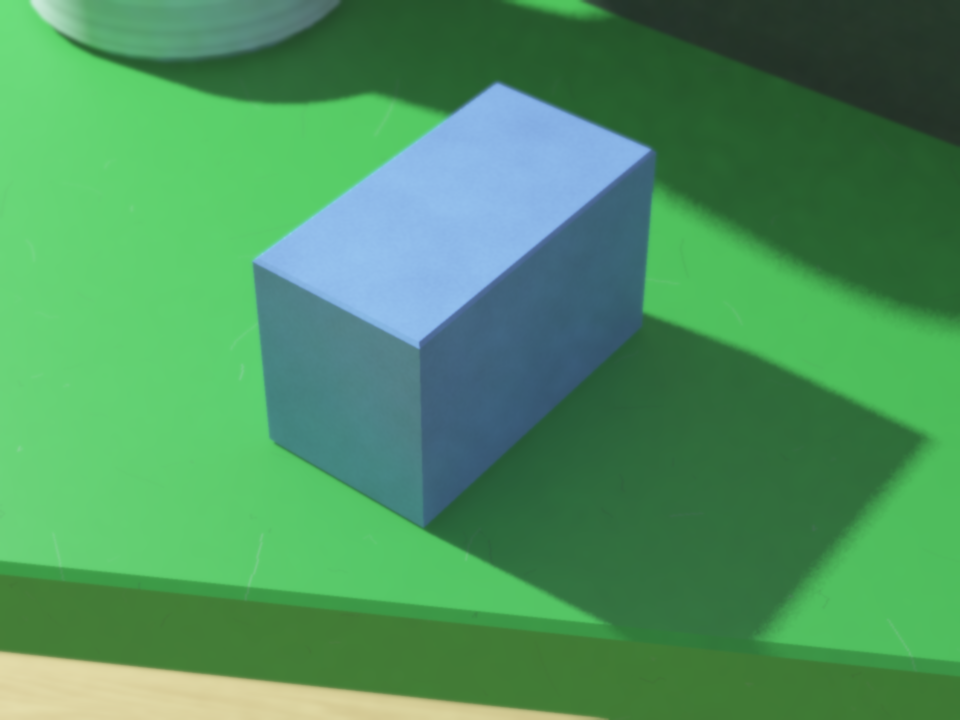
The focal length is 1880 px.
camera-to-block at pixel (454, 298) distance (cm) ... 37.2
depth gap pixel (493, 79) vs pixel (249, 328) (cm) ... 7.9
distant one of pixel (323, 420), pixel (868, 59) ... pixel (868, 59)
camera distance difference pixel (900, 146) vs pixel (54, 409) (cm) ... 7.7
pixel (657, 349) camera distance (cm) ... 43.9
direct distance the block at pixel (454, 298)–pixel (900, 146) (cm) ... 17.9
